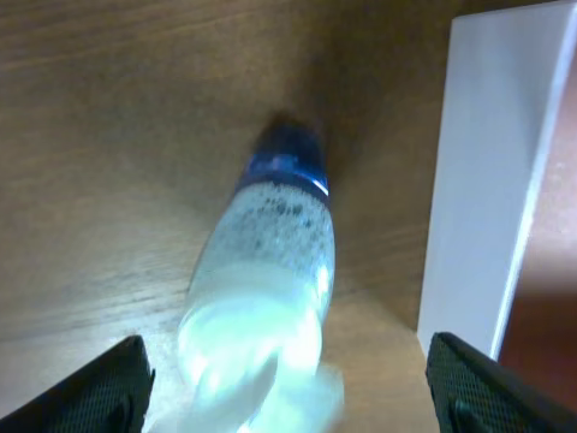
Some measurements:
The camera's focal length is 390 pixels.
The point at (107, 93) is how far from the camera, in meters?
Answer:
0.210 m from the camera.
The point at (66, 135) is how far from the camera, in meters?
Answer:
0.220 m from the camera.
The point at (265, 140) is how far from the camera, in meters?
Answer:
0.214 m from the camera.
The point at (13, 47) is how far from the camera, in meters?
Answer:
0.203 m from the camera.
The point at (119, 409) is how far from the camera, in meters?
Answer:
0.082 m from the camera.
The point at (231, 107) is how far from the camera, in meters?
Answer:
0.209 m from the camera.
